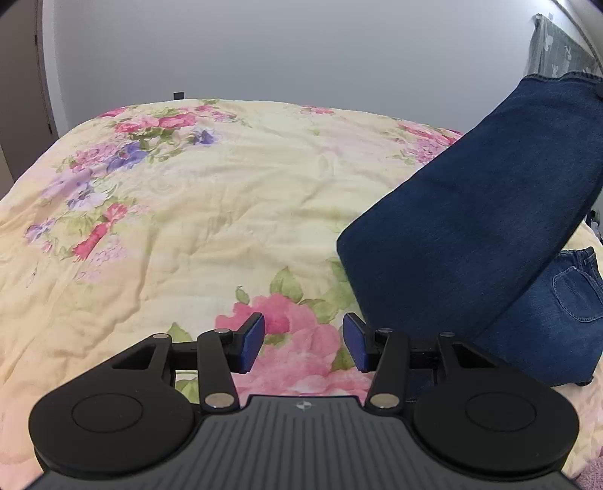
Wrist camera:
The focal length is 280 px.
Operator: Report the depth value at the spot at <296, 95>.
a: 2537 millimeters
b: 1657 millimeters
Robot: b
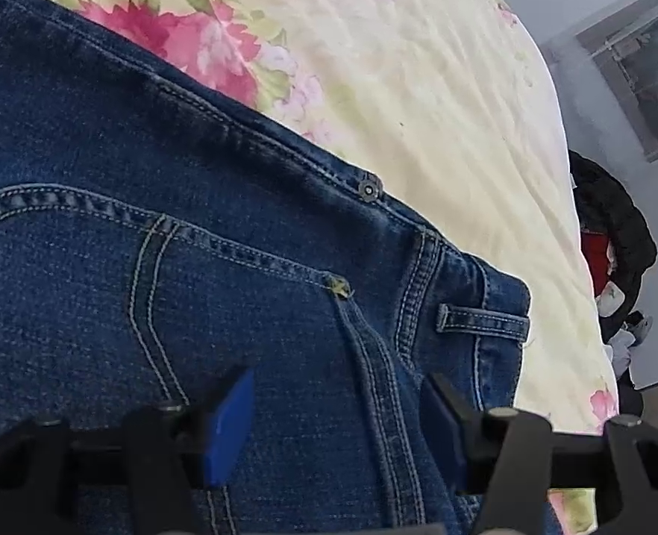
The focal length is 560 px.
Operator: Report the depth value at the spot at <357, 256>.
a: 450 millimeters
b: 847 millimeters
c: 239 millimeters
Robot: c
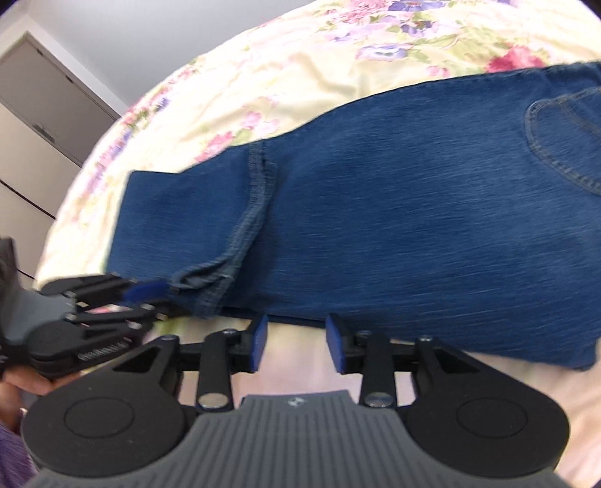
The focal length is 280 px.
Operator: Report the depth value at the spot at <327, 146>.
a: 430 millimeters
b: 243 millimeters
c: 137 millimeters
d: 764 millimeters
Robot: b
